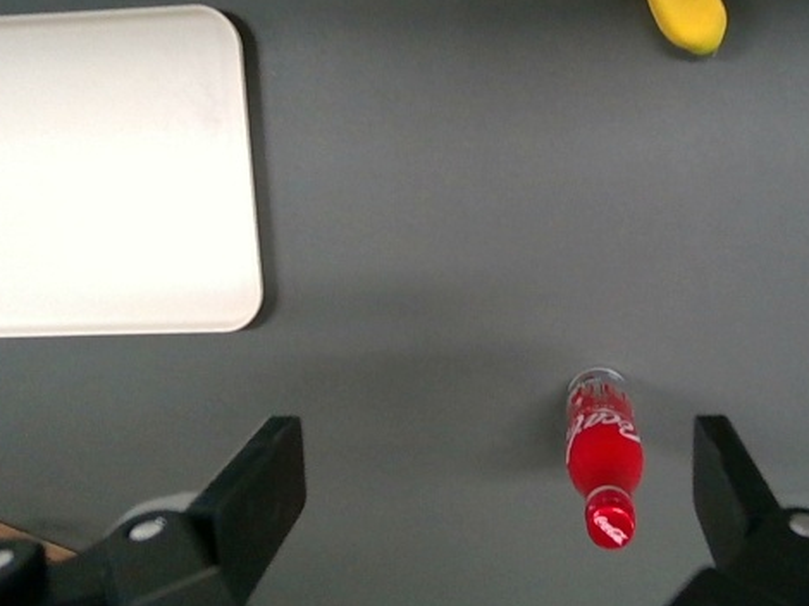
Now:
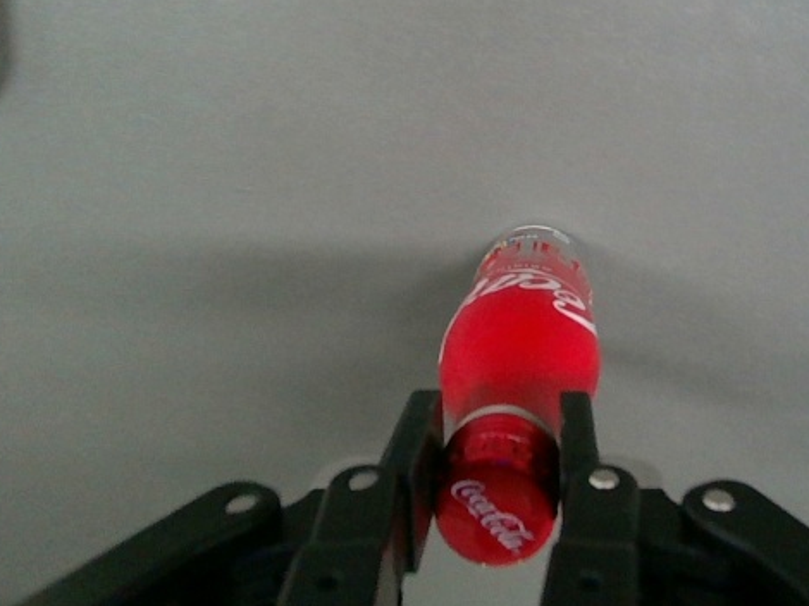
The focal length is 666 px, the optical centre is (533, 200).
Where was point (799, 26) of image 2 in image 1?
[720, 247]
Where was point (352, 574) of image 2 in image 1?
on the gripper
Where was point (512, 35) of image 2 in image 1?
[559, 265]
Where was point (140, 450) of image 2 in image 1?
[357, 520]
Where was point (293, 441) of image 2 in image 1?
[449, 506]
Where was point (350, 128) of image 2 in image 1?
[471, 323]
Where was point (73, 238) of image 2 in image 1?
[313, 398]
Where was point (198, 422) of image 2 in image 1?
[392, 500]
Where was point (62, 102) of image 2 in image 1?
[305, 321]
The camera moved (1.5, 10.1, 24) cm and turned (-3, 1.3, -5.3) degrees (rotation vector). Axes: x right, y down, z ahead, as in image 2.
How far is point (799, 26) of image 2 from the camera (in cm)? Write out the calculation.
Match in image 1: (720, 247)
Lens distortion: small
With the camera's turn undone = (720, 247) rotated by (3, -1.3, 5.3) degrees = (700, 228)
Parallax in y = 228 - 26 = 202 px
Pixels from centre = 228 - 200 = 28 px
Depth = (focal length * move down - pixels from centre * move ahead) / parallax = (666 * 10.1 - 28 * 24) / 202 = (6726.6 - 672) / 202 = 6054.6 / 202 = 30.0 cm
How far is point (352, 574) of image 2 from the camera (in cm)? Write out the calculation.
Match in image 1: it moves with the camera, so can't triangulate
Estimated depth ≈ 8.7 cm
